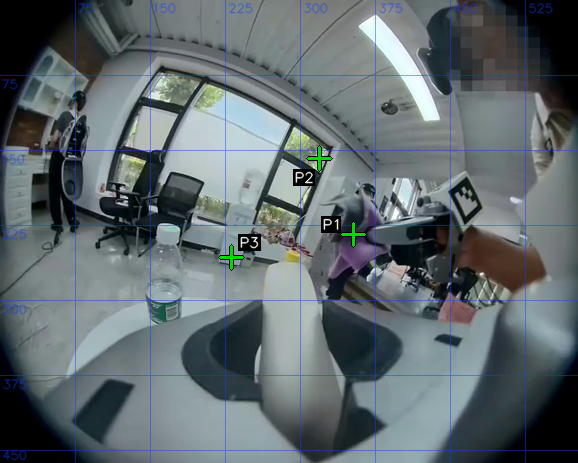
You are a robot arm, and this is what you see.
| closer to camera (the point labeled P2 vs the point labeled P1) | point labeled P1 |
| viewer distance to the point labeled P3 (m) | 1.79 |
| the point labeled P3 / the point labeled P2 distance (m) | 2.45 |
